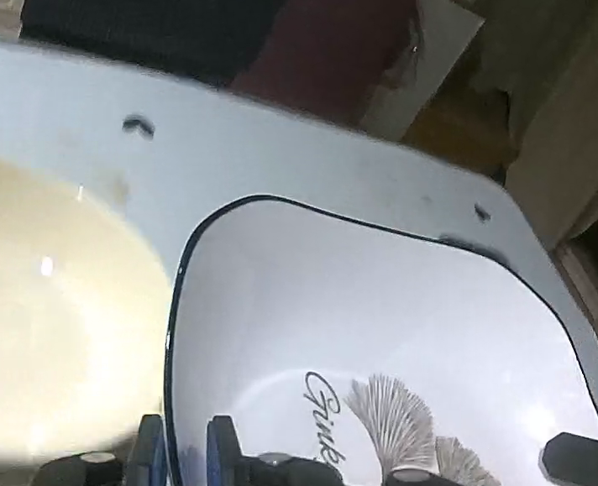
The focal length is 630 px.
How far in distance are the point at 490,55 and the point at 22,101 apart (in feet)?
8.75

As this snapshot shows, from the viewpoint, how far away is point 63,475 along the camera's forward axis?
0.09m

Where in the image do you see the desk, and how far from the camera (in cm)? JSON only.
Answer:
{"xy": [42, 117], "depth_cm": 45.6}

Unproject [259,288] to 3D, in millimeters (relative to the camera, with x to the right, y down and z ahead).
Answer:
(-11, 13, 174)

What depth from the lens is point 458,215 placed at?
0.70 metres

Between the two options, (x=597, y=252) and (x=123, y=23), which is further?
(x=597, y=252)

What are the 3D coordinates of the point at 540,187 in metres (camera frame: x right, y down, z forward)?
(1.157, -0.271, 2.831)

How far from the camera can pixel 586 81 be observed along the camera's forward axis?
2.63 meters

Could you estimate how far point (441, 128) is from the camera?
276.4 centimetres

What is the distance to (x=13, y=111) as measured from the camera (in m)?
0.44

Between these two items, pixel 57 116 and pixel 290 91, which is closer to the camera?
pixel 57 116

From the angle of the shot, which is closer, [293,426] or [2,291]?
[293,426]

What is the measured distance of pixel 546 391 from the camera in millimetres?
210

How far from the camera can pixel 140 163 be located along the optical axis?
1.564 feet

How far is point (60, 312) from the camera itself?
34.2 cm

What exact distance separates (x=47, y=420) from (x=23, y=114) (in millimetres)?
263

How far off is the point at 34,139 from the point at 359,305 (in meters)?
0.33

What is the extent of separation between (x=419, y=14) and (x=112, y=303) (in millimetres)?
2175
